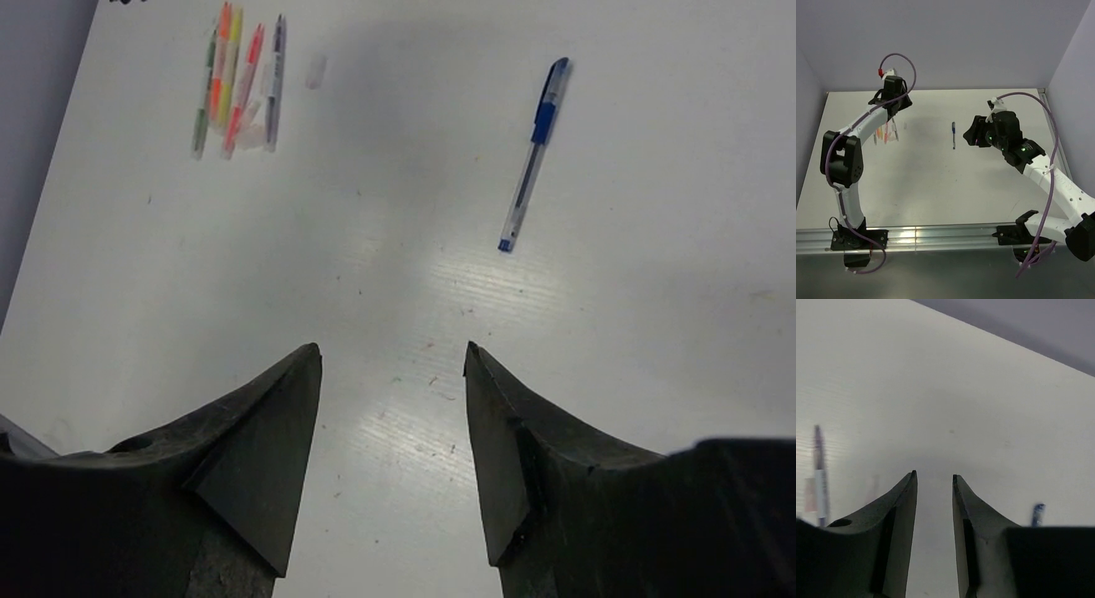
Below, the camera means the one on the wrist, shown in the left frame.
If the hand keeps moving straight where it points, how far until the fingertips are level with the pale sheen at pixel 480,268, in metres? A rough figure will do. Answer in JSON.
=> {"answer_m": 0.17}
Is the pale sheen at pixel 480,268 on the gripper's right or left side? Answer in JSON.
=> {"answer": "right"}
